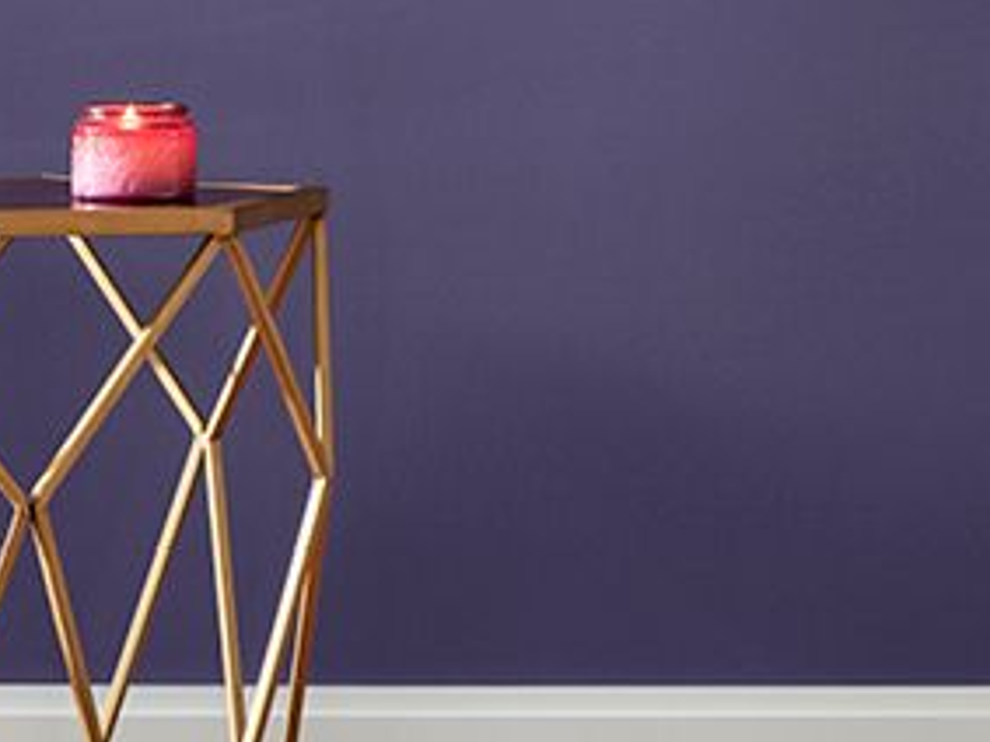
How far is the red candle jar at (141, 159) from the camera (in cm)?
226.6
